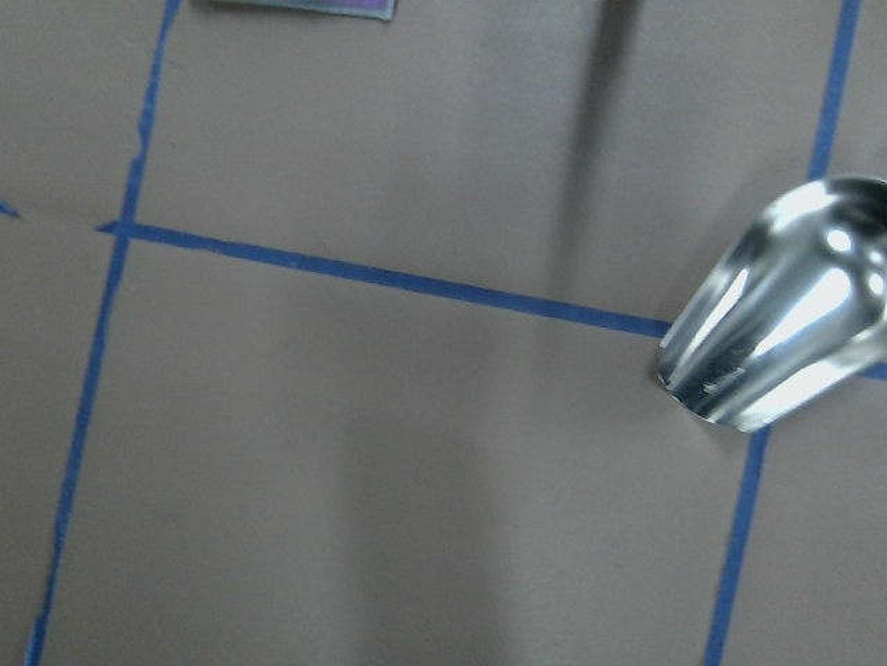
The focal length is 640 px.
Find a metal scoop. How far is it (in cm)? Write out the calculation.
Position in the image: (776, 326)
Edge pixels: (745, 232), (831, 387)
Size in the image = √((831 − 745)² + (387 − 232)²) = 177 px
Actual size ≈ 9.5 cm
Distance from the camera = focal length × actual size / size in the image = 640 × 9.5 / 177 = 34.4 cm
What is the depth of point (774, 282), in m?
0.344
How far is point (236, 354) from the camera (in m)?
0.397
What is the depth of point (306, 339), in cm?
39.3
